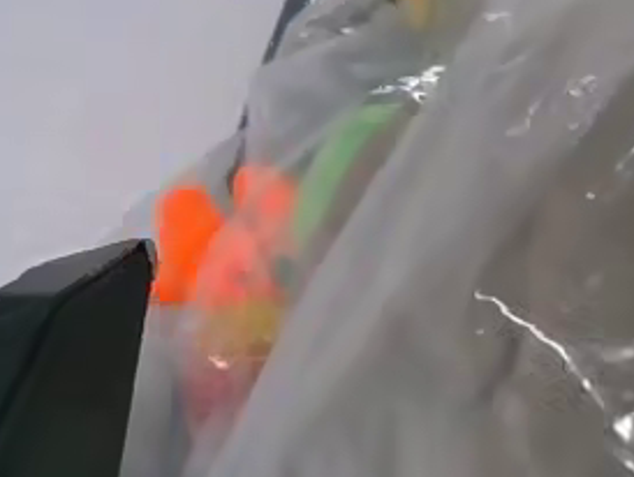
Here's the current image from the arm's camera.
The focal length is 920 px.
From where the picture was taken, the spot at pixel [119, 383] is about 4 inches away.
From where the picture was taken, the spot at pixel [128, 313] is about 4 inches away.
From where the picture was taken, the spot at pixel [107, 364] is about 4 inches away.
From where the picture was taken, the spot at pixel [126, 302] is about 4 inches away.
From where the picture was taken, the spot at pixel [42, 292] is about 3 inches away.
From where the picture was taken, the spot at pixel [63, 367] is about 3 inches away.
